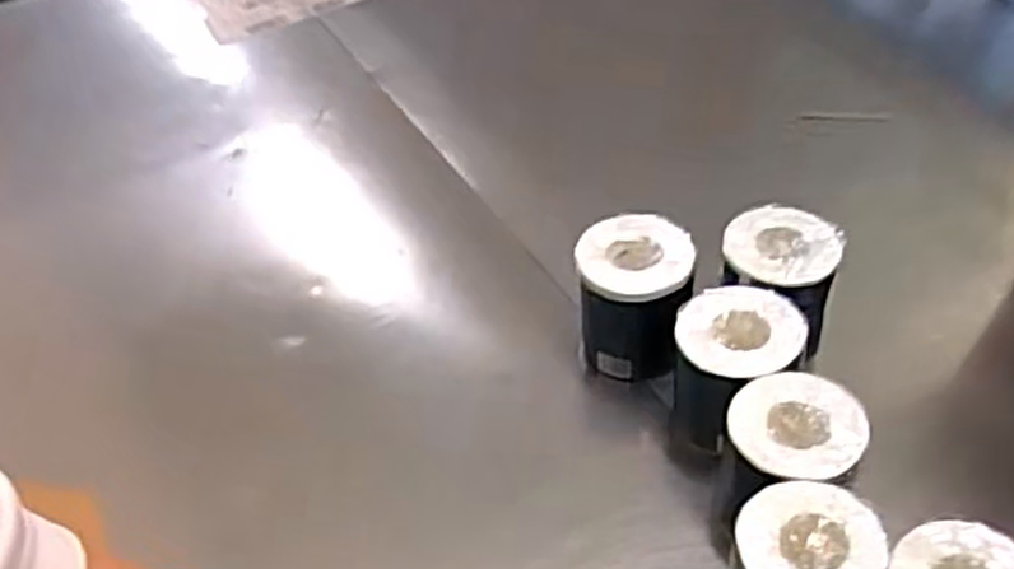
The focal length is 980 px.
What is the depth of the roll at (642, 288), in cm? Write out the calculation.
Opposite edges: (634, 214), (634, 383)
True span ≈ 14.4 cm
Span in the image = 383 − 214 = 169 px
Depth = focal length × true span ÷ span in the image = 980 × 14.4 ÷ 169 = 83.5 cm
